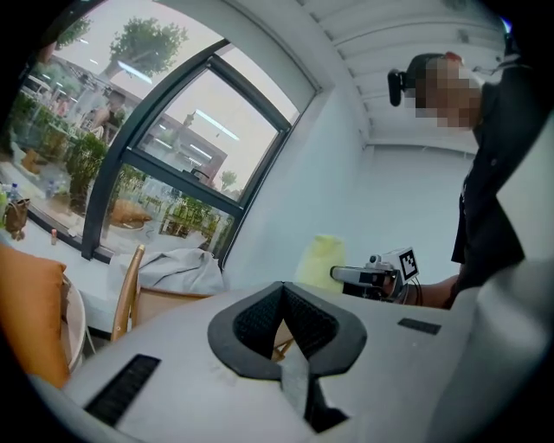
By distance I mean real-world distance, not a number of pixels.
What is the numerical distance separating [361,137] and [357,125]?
19.6 cm

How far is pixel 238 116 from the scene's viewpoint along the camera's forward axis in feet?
2.57

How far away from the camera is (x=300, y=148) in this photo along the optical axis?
852 millimetres

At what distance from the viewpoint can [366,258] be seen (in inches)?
45.34

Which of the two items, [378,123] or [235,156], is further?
[378,123]

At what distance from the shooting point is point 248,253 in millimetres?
782

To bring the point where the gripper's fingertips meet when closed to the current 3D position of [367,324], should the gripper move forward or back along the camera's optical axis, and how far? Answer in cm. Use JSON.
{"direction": "back", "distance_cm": 6.7}

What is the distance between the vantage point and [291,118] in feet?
3.35

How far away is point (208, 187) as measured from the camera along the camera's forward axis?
0.78 meters

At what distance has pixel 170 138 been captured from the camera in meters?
0.58

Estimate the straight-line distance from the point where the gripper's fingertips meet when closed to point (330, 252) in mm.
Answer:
155

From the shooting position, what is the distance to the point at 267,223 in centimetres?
79.7

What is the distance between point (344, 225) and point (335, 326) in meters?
1.57

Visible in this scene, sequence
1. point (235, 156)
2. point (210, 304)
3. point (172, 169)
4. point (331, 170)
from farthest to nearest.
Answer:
point (331, 170)
point (235, 156)
point (172, 169)
point (210, 304)

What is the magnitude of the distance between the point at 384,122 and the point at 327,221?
5.357 ft

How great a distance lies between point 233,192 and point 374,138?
1993 mm

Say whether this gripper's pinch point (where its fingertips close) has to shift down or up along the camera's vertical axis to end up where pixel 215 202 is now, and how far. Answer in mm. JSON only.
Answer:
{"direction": "up", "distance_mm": 173}

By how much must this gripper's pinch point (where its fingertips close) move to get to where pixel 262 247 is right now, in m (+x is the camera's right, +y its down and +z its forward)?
(-0.110, 0.121, 0.704)

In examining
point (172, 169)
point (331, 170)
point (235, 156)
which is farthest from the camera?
point (331, 170)

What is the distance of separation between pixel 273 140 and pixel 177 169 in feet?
2.51

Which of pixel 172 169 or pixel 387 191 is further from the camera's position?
pixel 387 191

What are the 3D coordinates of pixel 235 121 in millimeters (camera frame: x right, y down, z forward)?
(-313, -703, 780)

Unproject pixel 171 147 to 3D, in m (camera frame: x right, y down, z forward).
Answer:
(-0.647, -0.438, 0.600)

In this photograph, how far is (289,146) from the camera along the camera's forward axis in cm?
95.3

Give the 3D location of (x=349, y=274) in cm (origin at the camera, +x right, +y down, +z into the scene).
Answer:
(13.0, 10.2, 21.5)

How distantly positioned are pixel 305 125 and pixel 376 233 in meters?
1.23

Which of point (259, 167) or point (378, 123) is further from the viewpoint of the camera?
point (378, 123)
